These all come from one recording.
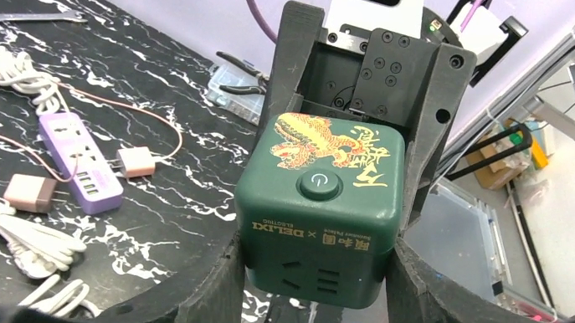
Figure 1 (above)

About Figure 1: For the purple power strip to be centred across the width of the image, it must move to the right.
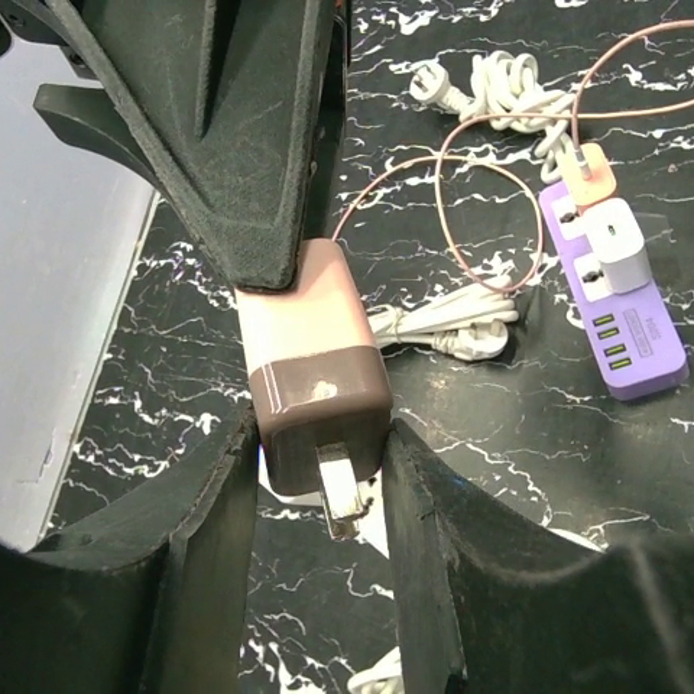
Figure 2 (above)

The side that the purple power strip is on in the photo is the right.
